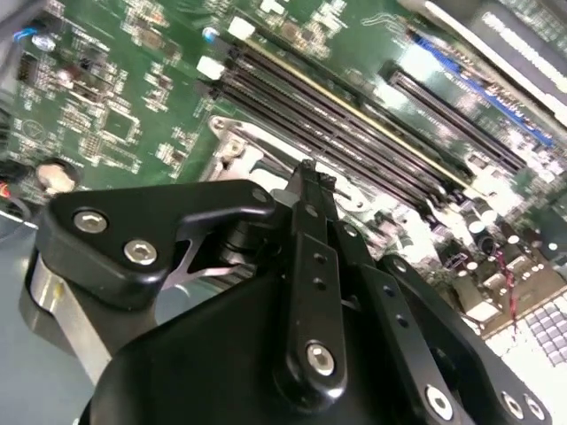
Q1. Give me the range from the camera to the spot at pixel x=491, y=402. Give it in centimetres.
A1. 7.5 centimetres

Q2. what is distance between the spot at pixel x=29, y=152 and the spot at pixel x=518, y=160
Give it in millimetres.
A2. 267 millimetres

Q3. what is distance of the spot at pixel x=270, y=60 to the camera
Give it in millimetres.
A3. 160 millimetres

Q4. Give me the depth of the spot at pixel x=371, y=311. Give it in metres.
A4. 0.084 metres

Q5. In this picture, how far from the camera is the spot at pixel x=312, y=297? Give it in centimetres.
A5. 7.6 centimetres

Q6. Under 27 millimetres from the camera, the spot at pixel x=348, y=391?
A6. nope

